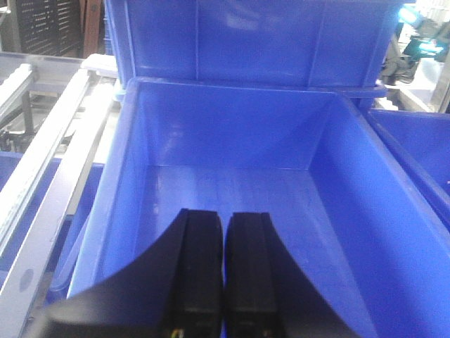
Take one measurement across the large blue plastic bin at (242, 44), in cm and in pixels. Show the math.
True span ≈ 43.1 cm
Opposite edges: (112, 44), (387, 44)
Span in the image = 387 - 112 = 275 px
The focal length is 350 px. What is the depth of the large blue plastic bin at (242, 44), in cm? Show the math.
Distance = focal length * true span / span in the image = 350 * 43.1 / 275 = 54.9 cm
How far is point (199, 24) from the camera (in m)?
0.518
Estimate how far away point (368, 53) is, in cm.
57.0
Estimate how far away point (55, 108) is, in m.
0.819
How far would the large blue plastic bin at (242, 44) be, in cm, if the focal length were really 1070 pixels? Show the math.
Distance = focal length * true span / span in the image = 1070 * 43.1 / 275 = 167.7 cm
